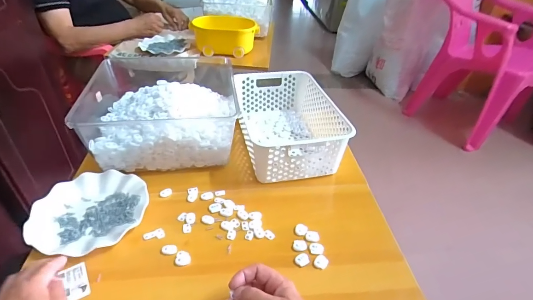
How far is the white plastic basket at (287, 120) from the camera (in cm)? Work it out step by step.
Edges: (241, 129), (355, 129)
Actual size ≈ 26.3 cm
Size in the image = 355 - 241 = 114 px
Focal length ≈ 310 px
Distance from the camera = focal length × actual size / size in the image = 310 × 26.3 / 114 = 71.5 cm
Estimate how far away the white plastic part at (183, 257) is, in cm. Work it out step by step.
Edges: (174, 260), (191, 260)
Actual size ≈ 2.7 cm
Size in the image = 191 - 174 = 17 px
Distance from the camera = focal length × actual size / size in the image = 310 × 2.7 / 17 = 49.2 cm
